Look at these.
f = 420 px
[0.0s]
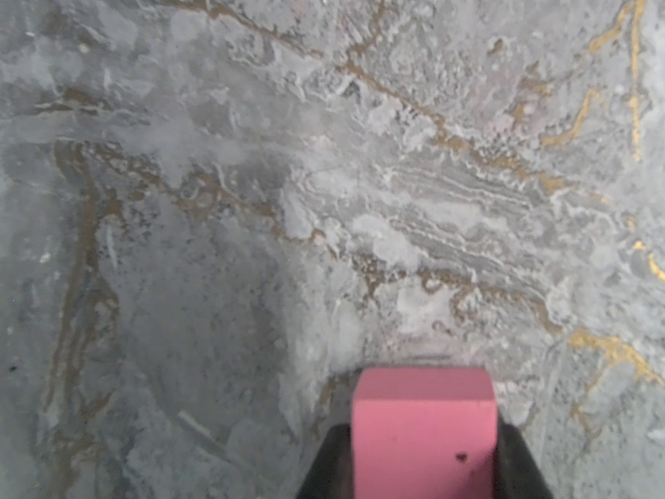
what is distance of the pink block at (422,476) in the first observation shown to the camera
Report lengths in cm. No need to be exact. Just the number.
8
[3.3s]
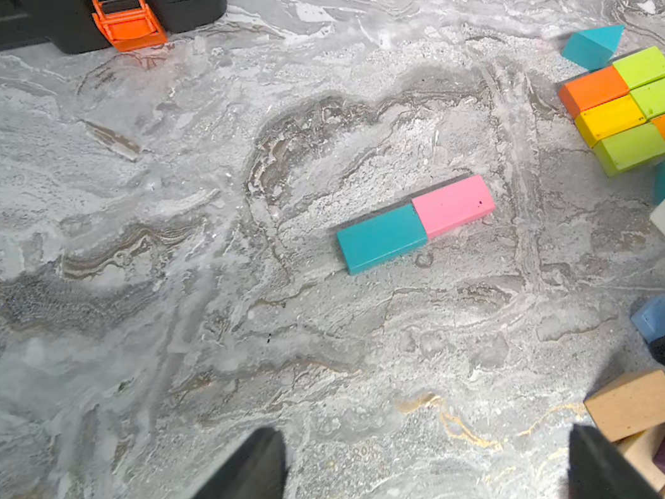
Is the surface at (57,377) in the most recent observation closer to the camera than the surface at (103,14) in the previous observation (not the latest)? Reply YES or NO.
NO
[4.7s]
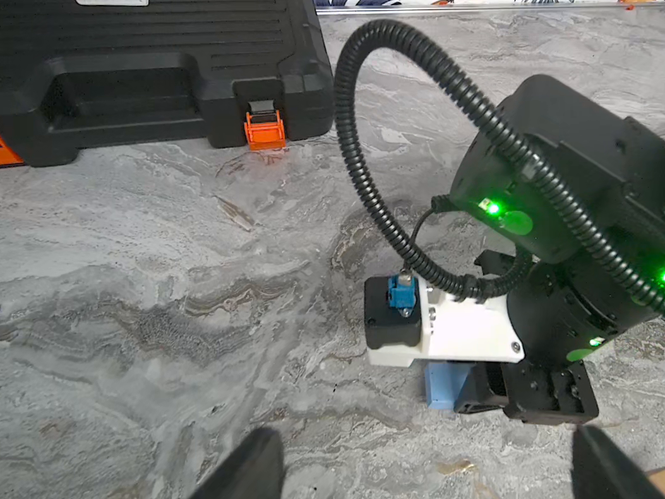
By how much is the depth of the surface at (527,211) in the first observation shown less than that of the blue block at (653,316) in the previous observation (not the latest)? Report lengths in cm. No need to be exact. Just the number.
20
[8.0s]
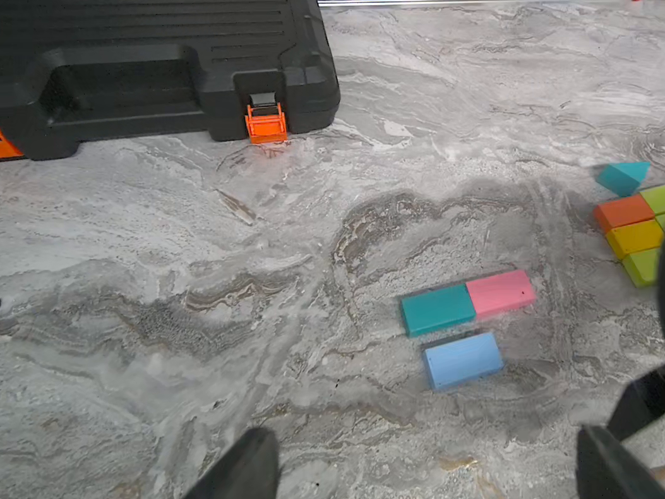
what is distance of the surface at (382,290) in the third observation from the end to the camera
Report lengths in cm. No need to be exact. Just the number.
30
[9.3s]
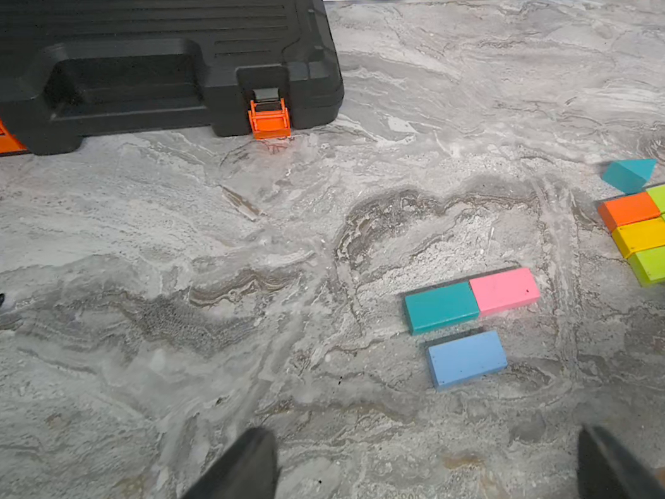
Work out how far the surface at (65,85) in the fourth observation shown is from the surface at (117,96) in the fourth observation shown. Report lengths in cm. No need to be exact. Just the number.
4
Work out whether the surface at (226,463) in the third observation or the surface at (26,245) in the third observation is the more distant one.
surface at (26,245) in the third observation
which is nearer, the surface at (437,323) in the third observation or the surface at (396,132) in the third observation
surface at (437,323) in the third observation
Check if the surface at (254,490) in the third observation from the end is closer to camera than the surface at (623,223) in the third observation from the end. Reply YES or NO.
YES
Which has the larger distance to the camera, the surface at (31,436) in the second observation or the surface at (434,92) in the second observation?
surface at (434,92) in the second observation
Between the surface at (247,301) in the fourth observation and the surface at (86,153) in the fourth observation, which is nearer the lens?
surface at (247,301) in the fourth observation
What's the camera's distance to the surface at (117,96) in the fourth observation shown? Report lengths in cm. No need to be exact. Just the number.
44
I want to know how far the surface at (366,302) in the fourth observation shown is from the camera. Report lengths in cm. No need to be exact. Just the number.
38
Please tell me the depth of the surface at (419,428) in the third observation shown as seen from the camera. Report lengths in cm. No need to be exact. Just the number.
33
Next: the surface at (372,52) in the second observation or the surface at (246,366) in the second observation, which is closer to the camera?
surface at (246,366) in the second observation
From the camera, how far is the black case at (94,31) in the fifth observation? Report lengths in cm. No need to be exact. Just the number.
42
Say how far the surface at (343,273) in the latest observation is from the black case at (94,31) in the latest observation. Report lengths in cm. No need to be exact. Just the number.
30
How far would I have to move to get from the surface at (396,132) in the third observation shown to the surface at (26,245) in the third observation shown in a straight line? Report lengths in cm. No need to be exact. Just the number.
35
